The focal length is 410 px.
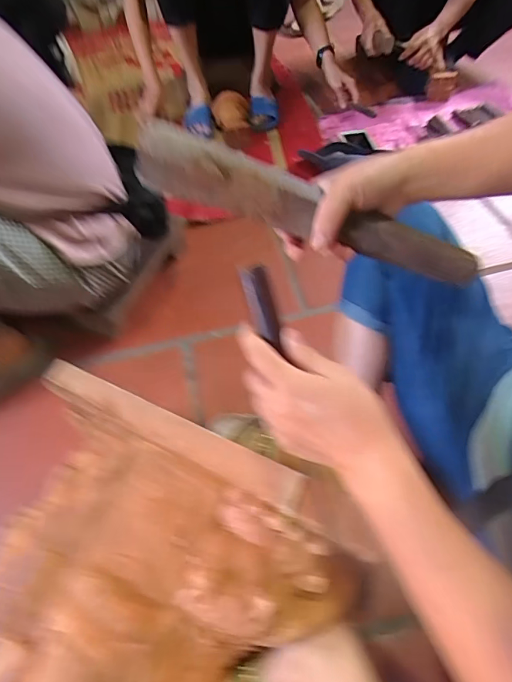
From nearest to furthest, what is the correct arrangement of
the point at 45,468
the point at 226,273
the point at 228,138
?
the point at 45,468 < the point at 226,273 < the point at 228,138

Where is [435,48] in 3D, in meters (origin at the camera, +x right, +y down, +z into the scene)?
(0.505, -0.823, 1.141)

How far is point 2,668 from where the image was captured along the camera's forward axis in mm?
424

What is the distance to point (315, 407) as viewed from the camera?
0.974 feet

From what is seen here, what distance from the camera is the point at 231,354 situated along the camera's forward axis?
0.76 metres

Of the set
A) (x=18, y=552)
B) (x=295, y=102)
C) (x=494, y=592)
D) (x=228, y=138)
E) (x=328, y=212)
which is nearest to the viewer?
(x=494, y=592)

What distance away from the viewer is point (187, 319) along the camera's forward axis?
798 mm

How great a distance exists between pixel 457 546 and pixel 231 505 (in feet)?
0.69

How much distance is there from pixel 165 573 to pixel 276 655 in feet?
0.47

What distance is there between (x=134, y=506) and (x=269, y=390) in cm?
21.7

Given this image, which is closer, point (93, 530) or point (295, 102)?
point (93, 530)

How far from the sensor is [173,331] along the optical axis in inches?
31.08

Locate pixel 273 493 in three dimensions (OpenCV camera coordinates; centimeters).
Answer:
(1.7, 14.6, 38.8)

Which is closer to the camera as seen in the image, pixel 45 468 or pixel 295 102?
pixel 45 468

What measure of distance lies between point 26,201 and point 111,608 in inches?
19.61

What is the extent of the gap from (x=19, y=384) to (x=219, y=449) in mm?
495

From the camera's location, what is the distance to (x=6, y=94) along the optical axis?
19.51 inches

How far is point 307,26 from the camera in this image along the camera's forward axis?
4.077 feet

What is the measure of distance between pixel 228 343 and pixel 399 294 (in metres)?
0.36

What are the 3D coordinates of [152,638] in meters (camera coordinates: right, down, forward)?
(-0.097, 0.278, 0.380)

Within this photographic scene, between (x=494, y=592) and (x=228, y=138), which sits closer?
(x=494, y=592)

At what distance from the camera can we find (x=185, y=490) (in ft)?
1.35

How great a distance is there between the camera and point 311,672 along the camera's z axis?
39.4cm
